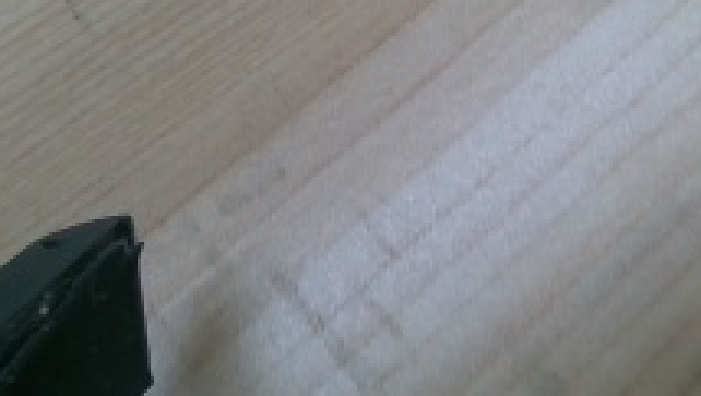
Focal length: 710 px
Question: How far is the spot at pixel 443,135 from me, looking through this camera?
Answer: 4.7 in from the camera.

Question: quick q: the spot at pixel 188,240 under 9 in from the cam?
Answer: Yes.

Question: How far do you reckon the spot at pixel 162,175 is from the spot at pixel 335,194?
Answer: 1.2 in

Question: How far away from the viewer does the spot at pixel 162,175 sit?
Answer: It's about 4.8 in away.

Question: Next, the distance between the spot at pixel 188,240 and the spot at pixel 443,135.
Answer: Around 1.8 in, point to point.

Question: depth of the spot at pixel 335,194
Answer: Roughly 4.6 in.

